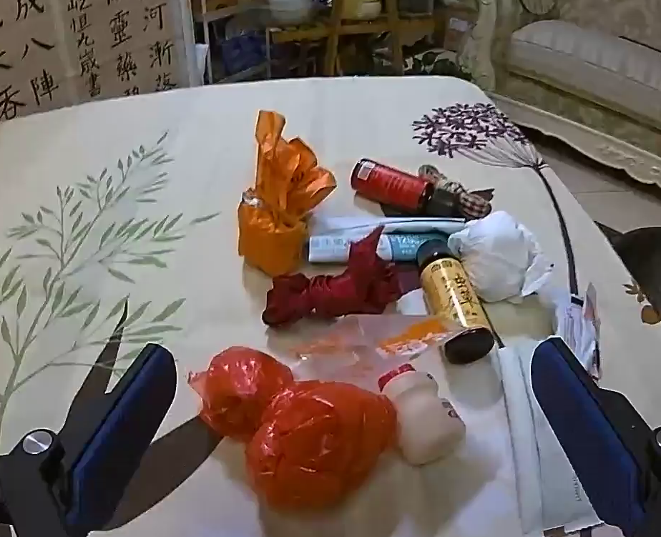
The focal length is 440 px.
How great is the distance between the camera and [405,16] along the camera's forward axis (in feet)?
3.92

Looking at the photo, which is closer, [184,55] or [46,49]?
[46,49]

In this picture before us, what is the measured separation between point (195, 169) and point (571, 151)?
165.6 centimetres

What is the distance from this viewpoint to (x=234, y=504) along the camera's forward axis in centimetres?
15.2

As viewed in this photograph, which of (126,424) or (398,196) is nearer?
(126,424)

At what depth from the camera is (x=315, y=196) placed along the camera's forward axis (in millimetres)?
250

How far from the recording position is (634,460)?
0.199 ft

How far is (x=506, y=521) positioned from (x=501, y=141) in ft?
0.99

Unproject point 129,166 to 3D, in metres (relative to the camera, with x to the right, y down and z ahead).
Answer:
(-0.169, -0.082, 0.333)

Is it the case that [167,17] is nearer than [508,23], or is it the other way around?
[167,17]

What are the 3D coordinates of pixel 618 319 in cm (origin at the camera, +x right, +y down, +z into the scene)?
(15.9, 3.2, 20.6)

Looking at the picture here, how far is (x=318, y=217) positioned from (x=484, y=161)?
0.15 m

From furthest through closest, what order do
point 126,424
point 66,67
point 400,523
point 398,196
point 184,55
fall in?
point 184,55, point 66,67, point 398,196, point 400,523, point 126,424

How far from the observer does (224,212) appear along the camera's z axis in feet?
0.93

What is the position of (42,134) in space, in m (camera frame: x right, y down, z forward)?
(-0.322, -0.139, 0.394)

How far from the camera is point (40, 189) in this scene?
314 mm

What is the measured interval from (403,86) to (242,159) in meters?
0.21

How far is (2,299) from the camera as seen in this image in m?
0.22

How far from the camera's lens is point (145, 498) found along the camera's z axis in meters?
0.15

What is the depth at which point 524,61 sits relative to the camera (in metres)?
1.34

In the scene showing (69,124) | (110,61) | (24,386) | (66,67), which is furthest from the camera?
(110,61)

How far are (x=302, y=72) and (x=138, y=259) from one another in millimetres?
1314

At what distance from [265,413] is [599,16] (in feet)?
7.12
